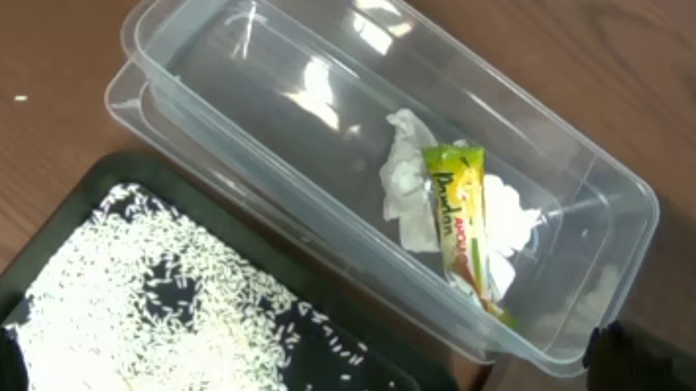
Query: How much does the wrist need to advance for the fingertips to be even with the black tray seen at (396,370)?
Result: 23.8 cm.
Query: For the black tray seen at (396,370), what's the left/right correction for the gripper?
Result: 6.3 cm right.
